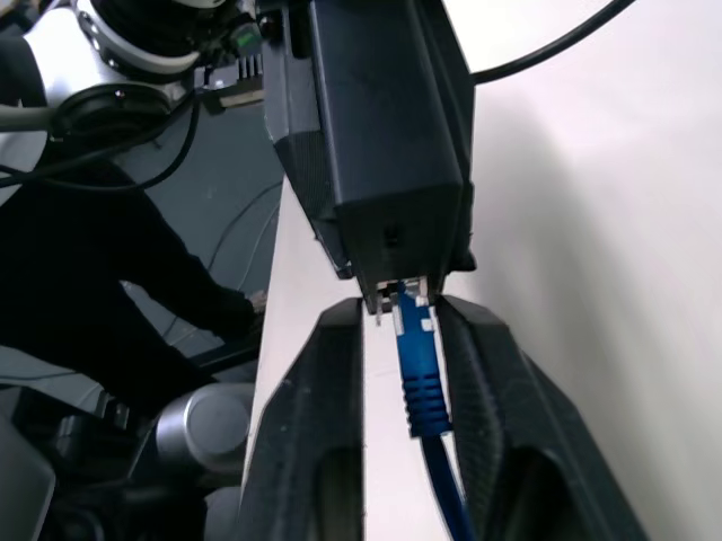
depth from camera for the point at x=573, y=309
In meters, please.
~0.204 m
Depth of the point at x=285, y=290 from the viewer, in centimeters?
~27.9 cm
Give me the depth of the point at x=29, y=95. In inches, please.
~9.3 in
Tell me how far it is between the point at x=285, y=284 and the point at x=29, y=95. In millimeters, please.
~172 mm
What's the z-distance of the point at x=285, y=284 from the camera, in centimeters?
~28.2 cm
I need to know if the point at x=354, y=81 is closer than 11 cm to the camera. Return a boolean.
True
